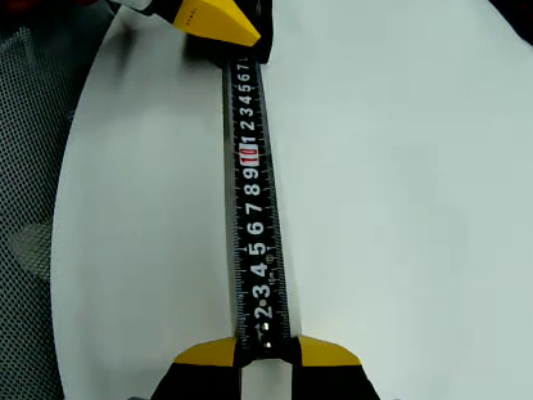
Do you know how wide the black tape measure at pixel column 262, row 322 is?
About 22 millimetres.
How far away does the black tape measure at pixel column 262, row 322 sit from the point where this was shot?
About 108 millimetres.
